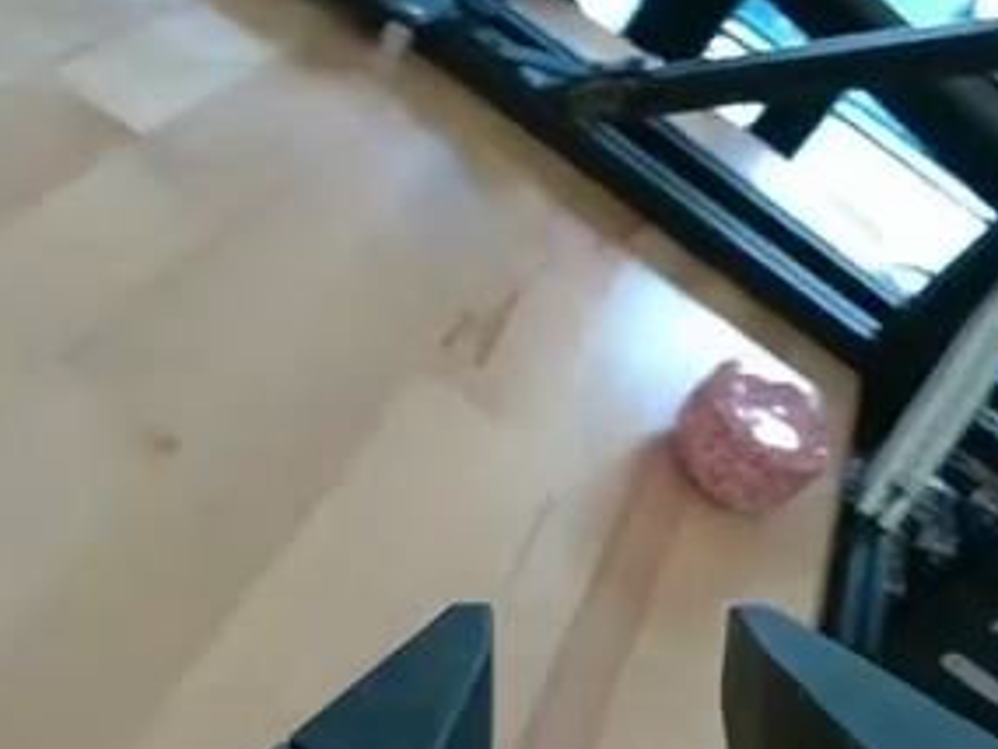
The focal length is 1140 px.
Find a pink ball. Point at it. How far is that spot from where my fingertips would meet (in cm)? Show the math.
Where the fingertips would meet: at (605, 653), depth ≈ 11.0 cm
Pink ball: at (751, 421), depth ≈ 46.4 cm
Forward = object depth − fingertip depth = 46.4 − 11.0 = 35.4 cm
Right of the fingertips ≈ 9.2 cm
Down from the fingertips ≈ -3.3 cm
Straight-line distance = √(forward² + right² + down²) = √(35.4² + 9.2² + (-3.3)²) = 36.7 cm
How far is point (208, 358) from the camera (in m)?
0.387
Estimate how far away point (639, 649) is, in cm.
40.4
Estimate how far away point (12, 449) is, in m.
0.328
